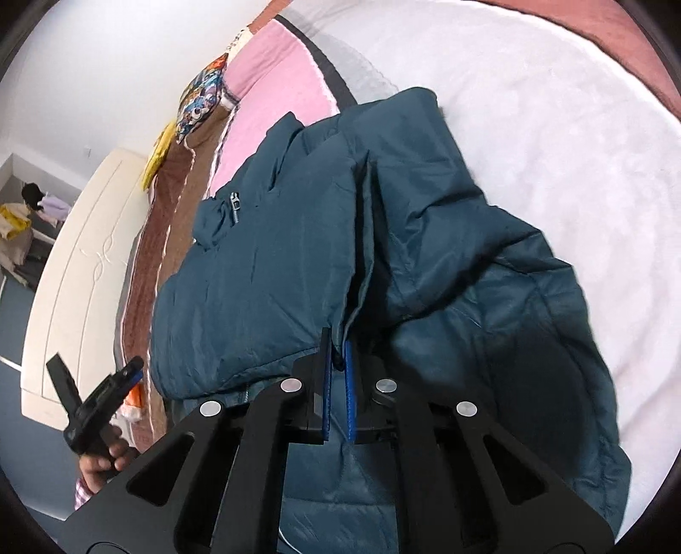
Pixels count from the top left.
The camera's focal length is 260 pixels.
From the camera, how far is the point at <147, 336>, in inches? 23.3 inches
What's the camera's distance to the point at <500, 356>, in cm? 12.0 centimetres
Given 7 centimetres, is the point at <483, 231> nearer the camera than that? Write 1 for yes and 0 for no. 0
